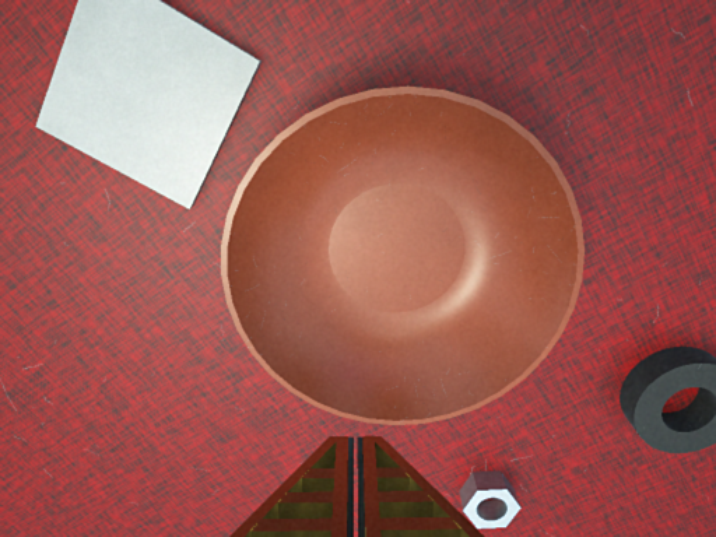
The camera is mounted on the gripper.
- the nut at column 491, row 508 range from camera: 34.9 centimetres
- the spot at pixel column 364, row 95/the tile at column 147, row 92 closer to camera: the spot at pixel column 364, row 95
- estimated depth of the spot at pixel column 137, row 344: 31.5 centimetres
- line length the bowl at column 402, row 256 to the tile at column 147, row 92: 15.5 centimetres
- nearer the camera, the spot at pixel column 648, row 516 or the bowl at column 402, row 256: the bowl at column 402, row 256
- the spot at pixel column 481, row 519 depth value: 33.9 centimetres
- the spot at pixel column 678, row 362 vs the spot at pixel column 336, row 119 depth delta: 6.3 centimetres
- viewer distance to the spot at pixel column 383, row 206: 27.7 centimetres
